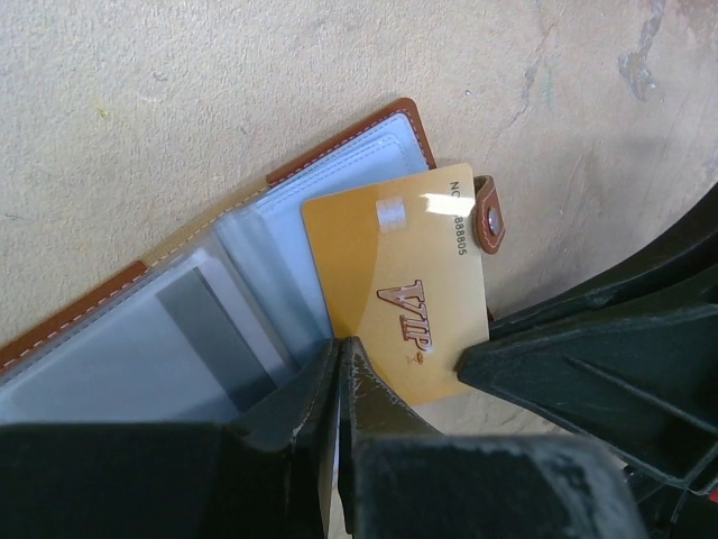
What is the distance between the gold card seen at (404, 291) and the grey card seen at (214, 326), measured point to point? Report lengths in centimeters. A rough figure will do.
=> 6 centimeters
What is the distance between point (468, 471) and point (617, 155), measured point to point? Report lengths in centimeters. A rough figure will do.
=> 25 centimeters
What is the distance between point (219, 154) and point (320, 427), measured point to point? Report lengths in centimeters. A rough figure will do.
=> 8 centimeters
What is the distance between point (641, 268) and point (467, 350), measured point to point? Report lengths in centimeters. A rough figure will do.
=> 7 centimeters
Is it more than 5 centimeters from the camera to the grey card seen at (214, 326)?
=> yes
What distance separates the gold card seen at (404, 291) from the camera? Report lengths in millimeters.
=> 143 millimeters
